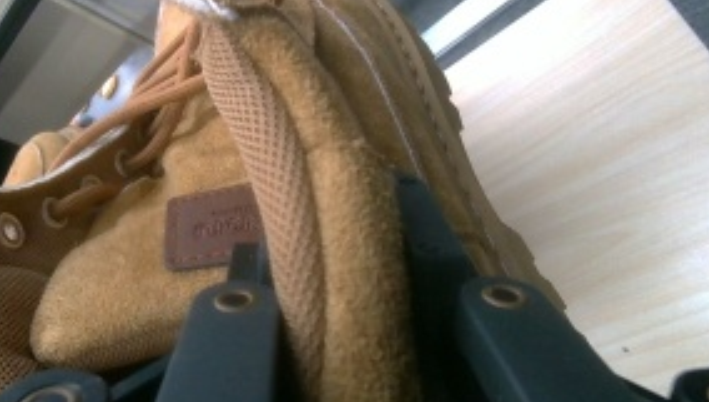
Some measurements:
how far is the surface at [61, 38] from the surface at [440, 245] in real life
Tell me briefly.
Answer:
Straight line: 1759 millimeters.
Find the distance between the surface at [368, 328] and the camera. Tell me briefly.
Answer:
Somewhere near 72 millimeters.
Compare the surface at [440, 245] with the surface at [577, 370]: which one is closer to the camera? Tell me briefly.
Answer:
The surface at [577, 370] is nearer the lens.
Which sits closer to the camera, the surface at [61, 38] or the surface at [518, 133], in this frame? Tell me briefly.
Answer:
Looks like the surface at [518, 133].
